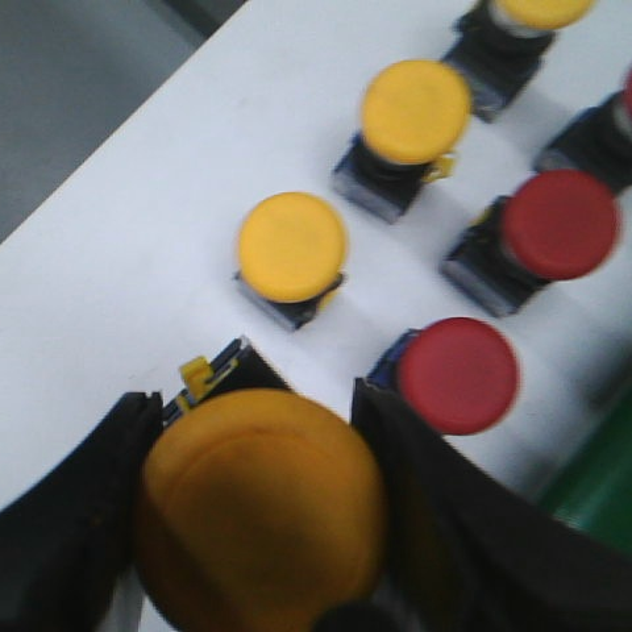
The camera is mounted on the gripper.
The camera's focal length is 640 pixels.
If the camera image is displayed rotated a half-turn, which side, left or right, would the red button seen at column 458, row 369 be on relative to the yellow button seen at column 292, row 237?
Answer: left
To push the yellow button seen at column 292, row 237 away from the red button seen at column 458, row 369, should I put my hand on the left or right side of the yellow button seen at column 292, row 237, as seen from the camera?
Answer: right
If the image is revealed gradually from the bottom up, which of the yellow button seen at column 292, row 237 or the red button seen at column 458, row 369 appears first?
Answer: the red button
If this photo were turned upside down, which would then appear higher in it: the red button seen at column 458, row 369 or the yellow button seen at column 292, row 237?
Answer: the red button
